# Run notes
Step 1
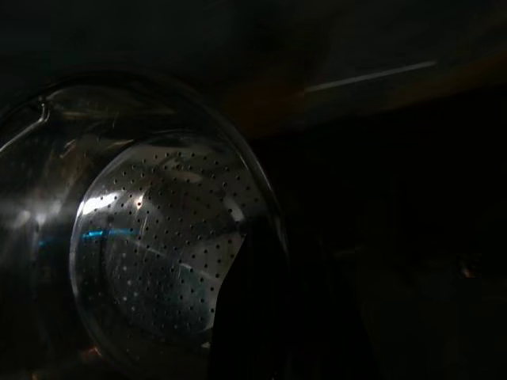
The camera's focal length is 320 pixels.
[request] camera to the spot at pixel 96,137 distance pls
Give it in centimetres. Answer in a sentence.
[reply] The distance between the camera and the spot at pixel 96,137 comes out to 15.9 cm.
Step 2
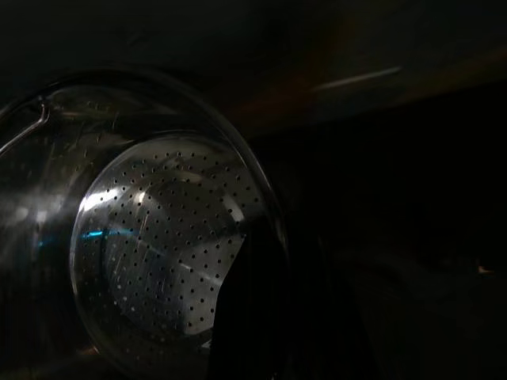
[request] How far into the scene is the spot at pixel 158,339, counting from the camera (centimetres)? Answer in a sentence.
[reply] The distance from the camera to the spot at pixel 158,339 is 17.8 cm.
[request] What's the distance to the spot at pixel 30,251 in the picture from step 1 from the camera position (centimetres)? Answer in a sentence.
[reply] The distance between the lens and the spot at pixel 30,251 in the picture from step 1 is 16.7 cm.
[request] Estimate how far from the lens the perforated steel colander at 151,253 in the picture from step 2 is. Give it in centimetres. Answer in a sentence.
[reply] The perforated steel colander at 151,253 in the picture from step 2 lies at roughly 17.9 cm from the camera.
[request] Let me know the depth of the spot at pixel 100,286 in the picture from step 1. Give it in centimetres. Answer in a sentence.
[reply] The photo places the spot at pixel 100,286 in the picture from step 1 at a depth of 17.2 cm.
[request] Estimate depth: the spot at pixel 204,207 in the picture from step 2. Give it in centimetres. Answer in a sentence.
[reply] Relative to the camera, the spot at pixel 204,207 in the picture from step 2 sits at a depth of 17.2 cm.
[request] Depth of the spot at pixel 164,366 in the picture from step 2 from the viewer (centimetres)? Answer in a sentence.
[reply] The spot at pixel 164,366 in the picture from step 2 has a depth from the camera of 17.1 cm.
